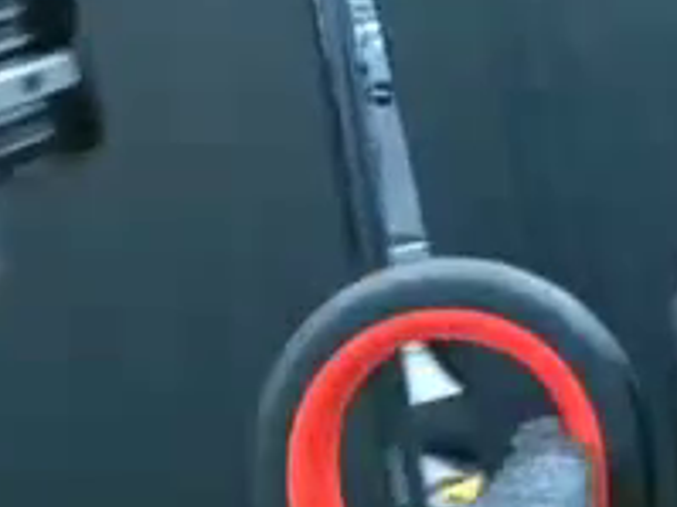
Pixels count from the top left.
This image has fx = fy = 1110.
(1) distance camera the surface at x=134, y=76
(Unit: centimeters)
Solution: 135.0 centimeters.
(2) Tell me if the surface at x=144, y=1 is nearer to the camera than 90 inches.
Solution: Yes.
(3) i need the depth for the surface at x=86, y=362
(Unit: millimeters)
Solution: 1342 millimeters.
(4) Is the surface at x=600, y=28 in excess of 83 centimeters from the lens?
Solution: Yes.
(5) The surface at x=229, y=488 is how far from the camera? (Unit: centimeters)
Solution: 139.7 centimeters.
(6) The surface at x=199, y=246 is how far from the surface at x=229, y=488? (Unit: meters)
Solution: 0.297 meters.
